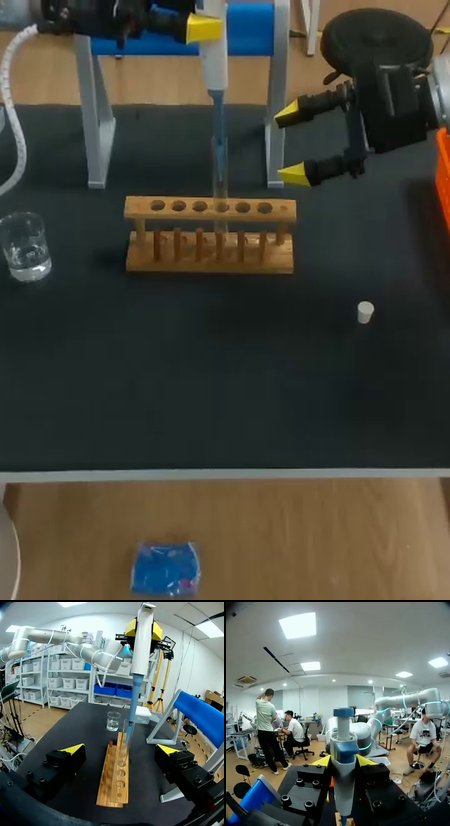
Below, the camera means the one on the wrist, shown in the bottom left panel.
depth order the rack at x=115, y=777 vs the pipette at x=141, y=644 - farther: rack
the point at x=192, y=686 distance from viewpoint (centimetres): 204
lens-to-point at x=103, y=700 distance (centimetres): 219
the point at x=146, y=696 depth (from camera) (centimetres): 210
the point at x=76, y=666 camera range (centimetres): 169
